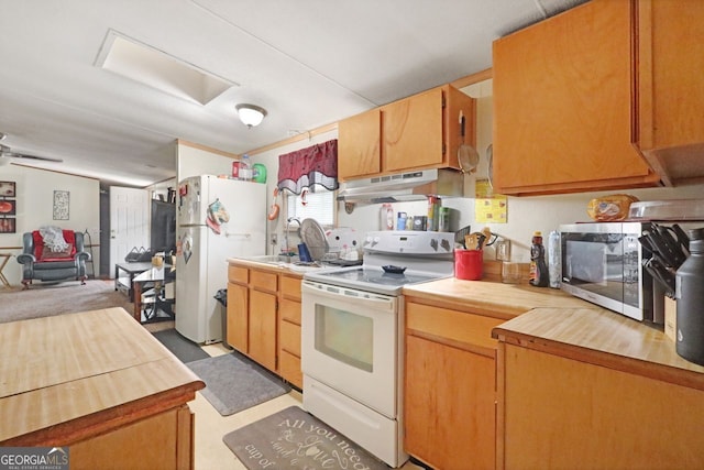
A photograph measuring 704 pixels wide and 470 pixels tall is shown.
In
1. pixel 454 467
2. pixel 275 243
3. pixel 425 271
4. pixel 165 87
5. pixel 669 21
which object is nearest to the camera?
pixel 669 21

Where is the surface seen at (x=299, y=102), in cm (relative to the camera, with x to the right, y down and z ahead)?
(-43, -109, 256)

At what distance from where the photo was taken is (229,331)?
3.00 meters

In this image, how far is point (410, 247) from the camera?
2.11 meters

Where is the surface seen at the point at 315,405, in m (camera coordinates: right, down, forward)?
(-0.23, 1.06, 1.93)

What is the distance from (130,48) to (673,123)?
3.11m

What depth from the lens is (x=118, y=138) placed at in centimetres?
398

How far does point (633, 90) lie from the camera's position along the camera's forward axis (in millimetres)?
1172

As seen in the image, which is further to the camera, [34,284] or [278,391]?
[34,284]

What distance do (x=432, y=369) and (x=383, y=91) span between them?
1866mm

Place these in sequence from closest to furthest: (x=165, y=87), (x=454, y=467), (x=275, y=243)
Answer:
(x=454, y=467)
(x=165, y=87)
(x=275, y=243)

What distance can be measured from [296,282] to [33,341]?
1.38 meters

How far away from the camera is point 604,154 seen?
4.13 feet

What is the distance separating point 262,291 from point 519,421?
6.65 feet

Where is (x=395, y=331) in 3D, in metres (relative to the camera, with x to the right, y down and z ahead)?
(0.21, 0.48, 1.54)

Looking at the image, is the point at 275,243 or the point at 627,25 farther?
the point at 275,243

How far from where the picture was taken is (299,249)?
2811 millimetres

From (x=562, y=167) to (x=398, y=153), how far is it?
95cm

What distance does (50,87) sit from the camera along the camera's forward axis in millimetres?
2652

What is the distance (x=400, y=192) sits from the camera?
6.75 feet

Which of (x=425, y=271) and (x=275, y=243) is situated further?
(x=275, y=243)

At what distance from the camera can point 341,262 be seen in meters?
2.55

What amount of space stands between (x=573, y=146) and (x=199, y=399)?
269cm
